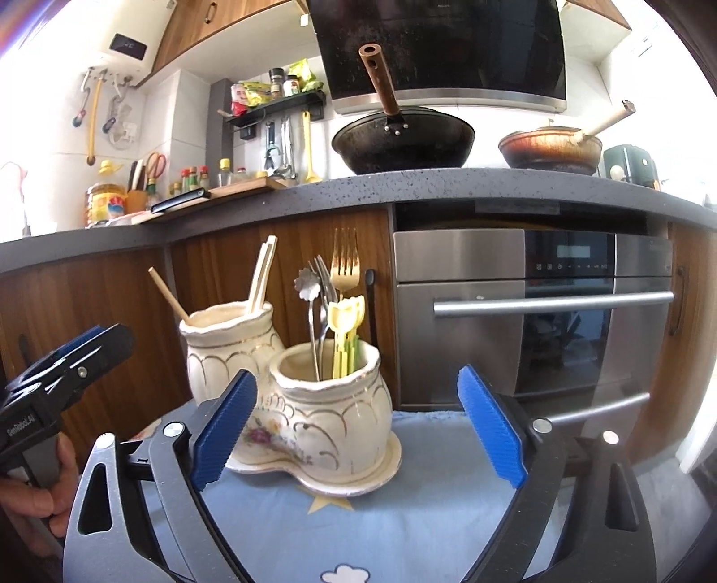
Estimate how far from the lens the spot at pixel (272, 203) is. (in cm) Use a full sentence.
Measured from the camera, the spot at pixel (272, 203) is 39.6 centimeters away.

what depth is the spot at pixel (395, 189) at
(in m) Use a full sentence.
The spot at pixel (395, 189) has a depth from the camera of 0.354 meters.

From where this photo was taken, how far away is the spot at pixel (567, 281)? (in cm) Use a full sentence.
The spot at pixel (567, 281) has a depth from the camera of 34.9 centimeters.

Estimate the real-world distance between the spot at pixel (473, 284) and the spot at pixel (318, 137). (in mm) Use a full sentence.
A string stretched from the spot at pixel (473, 284) to the spot at pixel (318, 137) would measure 868 millimeters.

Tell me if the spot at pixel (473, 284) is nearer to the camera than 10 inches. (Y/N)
N

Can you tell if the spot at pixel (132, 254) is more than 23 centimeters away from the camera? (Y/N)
Y

